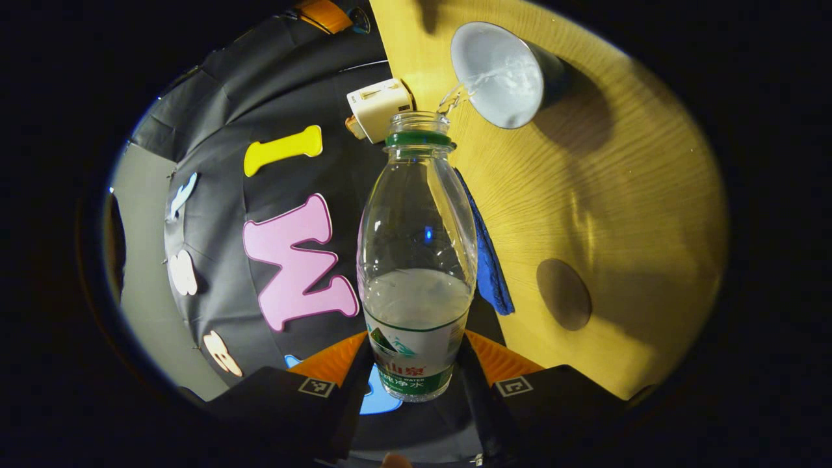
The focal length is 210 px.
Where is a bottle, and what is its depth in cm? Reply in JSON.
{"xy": [417, 234], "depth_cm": 8.4}
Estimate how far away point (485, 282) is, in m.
0.357
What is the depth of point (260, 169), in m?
0.505
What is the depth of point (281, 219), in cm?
48.3
